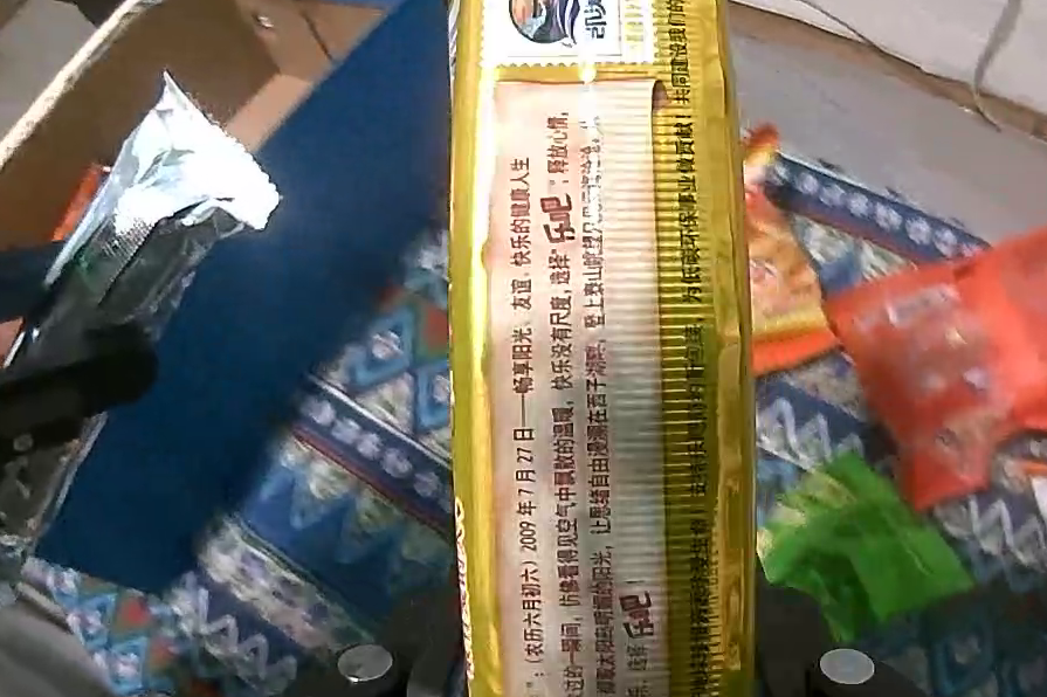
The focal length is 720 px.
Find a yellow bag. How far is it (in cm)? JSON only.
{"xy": [605, 420], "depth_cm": 6.9}
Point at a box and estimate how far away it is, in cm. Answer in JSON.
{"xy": [364, 135], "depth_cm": 30.1}
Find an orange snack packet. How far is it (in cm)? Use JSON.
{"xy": [1046, 330], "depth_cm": 25.2}
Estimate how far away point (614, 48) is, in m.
0.07
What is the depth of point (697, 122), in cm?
7.2
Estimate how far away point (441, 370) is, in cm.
32.1
